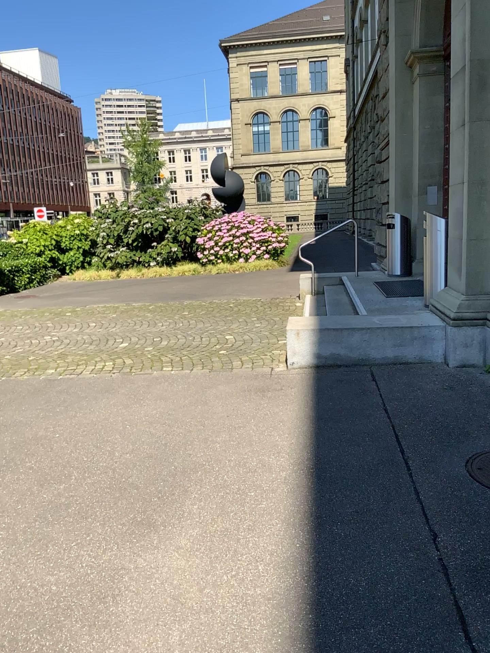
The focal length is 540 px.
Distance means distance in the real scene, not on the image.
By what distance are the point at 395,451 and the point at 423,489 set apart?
0.48m

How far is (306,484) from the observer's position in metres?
3.12

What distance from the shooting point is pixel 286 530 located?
2688mm

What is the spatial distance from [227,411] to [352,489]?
1560mm

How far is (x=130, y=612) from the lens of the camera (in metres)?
2.17

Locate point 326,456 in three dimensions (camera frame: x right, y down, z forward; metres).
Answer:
(0.52, 0.86, 3.42)

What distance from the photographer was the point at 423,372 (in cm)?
493

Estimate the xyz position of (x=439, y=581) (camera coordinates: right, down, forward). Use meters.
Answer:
(0.80, 1.07, 2.22)

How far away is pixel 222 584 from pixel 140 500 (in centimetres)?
88

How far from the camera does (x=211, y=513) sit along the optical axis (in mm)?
2887

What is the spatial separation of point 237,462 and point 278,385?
1552mm

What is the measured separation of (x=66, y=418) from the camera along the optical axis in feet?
14.2

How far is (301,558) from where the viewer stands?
2461 mm

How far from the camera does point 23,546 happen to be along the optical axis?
2.66m

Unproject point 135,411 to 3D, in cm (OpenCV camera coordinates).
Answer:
(-89, 75, 444)

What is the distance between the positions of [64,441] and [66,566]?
1.50 meters

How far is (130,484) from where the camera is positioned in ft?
10.6
